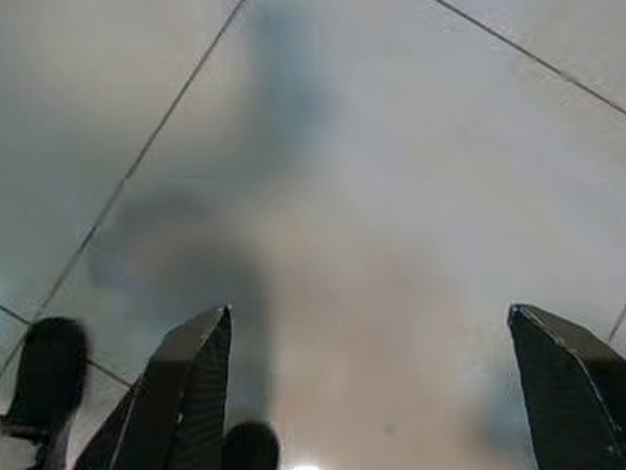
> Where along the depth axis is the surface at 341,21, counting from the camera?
27.3 inches
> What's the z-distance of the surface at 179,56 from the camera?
27.3 inches
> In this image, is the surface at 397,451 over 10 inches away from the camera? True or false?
true
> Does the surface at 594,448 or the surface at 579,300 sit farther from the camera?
the surface at 579,300
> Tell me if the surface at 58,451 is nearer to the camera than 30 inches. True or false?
true
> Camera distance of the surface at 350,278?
25.8 inches
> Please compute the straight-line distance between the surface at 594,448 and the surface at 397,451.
22.7 inches
